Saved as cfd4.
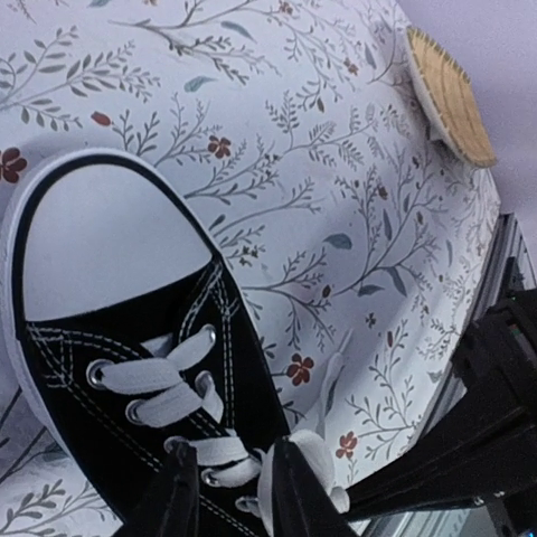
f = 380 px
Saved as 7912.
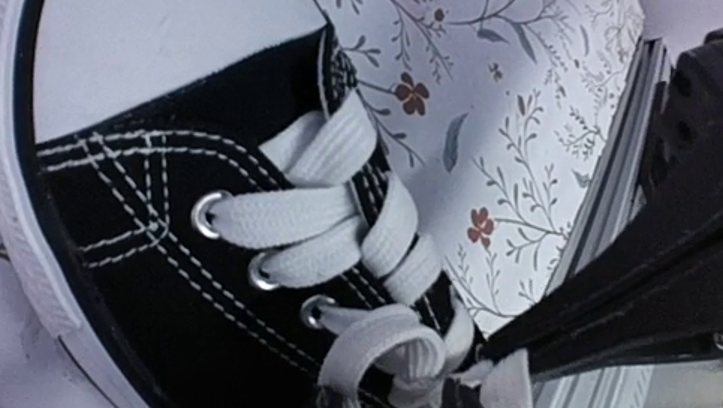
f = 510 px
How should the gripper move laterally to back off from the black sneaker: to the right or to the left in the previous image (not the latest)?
right
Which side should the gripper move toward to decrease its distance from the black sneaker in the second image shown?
left
